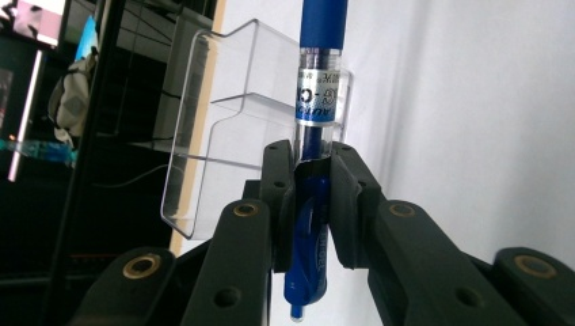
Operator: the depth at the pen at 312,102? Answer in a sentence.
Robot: From where the picture was taken, the pen at 312,102 is about 9.7 cm away.
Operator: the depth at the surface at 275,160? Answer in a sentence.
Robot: From where the picture was taken, the surface at 275,160 is about 9.9 cm away.
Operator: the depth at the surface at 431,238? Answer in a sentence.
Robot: From where the picture was taken, the surface at 431,238 is about 6.5 cm away.
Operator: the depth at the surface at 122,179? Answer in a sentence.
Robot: From where the picture was taken, the surface at 122,179 is about 160.2 cm away.
